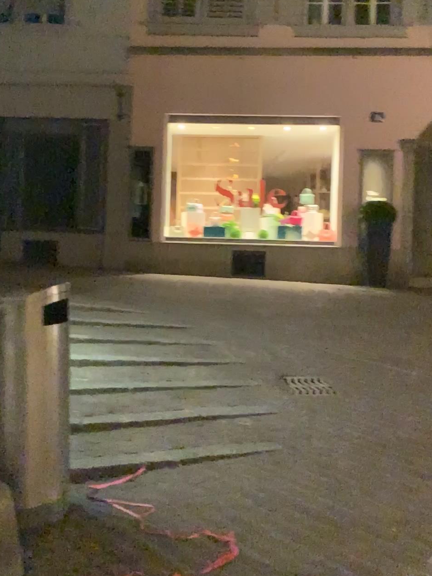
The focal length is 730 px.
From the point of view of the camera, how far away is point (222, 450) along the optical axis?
4577 millimetres

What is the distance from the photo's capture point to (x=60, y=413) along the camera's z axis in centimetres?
375

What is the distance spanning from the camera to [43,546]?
3.45m

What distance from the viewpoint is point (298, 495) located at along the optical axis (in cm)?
399

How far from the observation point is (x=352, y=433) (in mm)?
4879

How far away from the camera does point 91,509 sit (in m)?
3.81

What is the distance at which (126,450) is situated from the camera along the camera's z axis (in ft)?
14.8

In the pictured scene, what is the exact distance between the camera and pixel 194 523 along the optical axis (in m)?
3.68

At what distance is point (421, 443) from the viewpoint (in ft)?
15.5
